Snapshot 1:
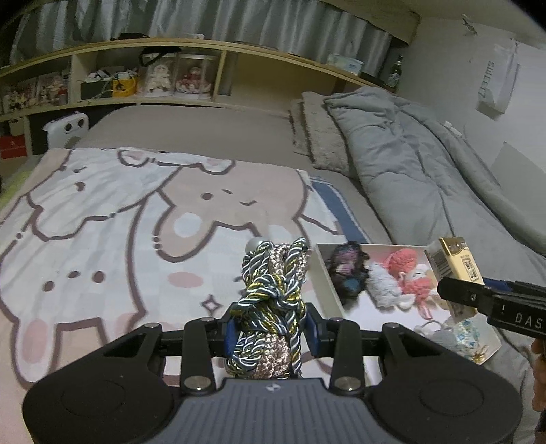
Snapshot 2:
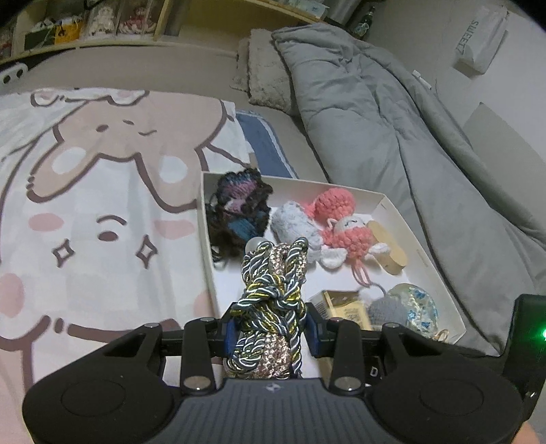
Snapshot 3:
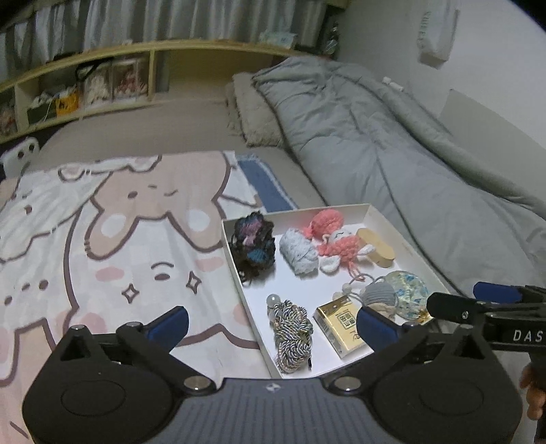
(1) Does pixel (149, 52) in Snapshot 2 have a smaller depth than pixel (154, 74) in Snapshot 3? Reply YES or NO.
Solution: YES.
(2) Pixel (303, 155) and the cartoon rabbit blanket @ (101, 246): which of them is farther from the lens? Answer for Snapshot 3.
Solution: Pixel (303, 155).
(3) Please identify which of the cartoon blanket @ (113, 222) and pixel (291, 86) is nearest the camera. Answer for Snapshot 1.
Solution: The cartoon blanket @ (113, 222).
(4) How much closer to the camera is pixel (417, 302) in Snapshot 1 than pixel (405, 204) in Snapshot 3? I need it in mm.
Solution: 66 mm.
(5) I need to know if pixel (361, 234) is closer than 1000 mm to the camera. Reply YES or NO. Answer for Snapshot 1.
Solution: YES.
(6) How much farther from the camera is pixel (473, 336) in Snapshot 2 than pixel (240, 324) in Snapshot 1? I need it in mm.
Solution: 134 mm.
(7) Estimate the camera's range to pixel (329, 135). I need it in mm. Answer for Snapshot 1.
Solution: 782 mm.
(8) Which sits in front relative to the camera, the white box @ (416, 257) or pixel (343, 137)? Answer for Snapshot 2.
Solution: The white box @ (416, 257).
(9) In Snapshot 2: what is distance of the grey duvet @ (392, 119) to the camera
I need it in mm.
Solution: 523 mm.
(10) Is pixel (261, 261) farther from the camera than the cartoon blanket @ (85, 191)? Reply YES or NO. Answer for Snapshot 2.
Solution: NO.
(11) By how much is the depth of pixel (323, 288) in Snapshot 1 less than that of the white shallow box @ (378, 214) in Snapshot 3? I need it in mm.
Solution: 129 mm.
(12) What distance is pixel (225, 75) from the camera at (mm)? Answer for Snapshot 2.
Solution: 683 mm.
